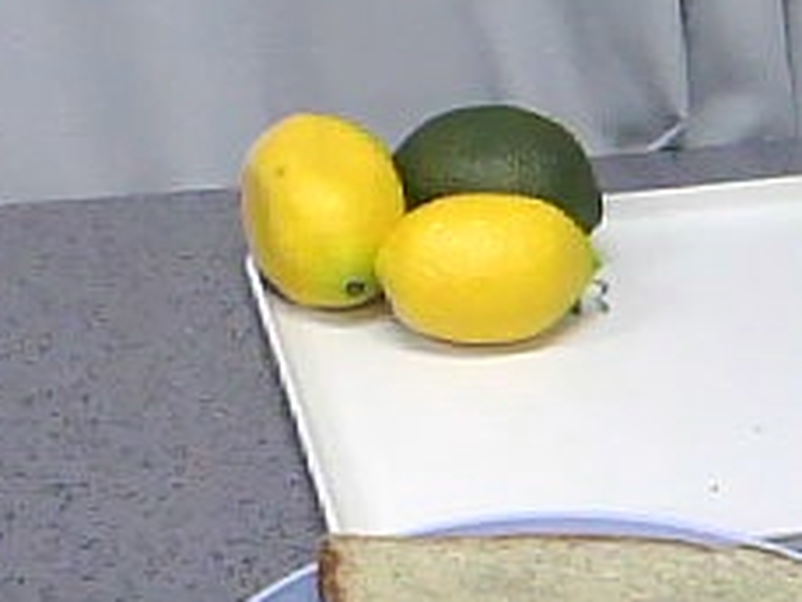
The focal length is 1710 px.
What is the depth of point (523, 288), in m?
0.641
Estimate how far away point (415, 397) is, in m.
0.638
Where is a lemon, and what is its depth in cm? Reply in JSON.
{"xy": [323, 197], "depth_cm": 64.9}
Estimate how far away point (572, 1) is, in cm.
79.6
